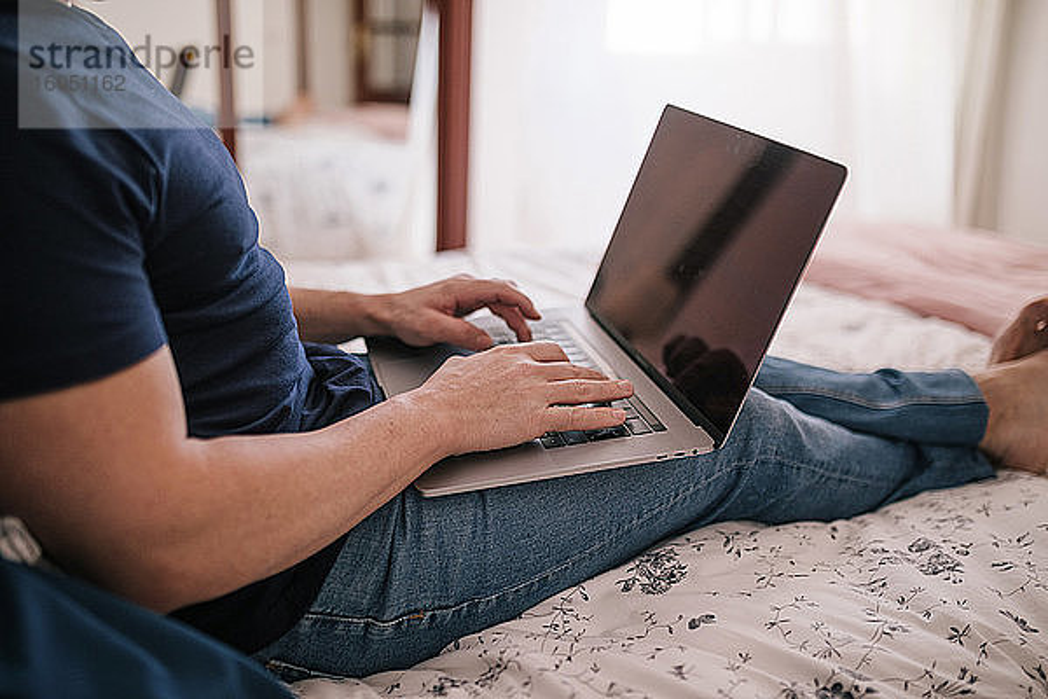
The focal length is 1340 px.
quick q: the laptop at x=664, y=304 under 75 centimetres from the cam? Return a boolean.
false
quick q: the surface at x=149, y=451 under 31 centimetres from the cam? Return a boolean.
false
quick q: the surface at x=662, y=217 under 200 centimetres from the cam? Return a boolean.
true
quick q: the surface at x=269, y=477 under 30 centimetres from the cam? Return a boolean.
false
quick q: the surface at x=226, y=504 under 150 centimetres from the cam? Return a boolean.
true
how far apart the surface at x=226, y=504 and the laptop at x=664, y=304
42.2 centimetres
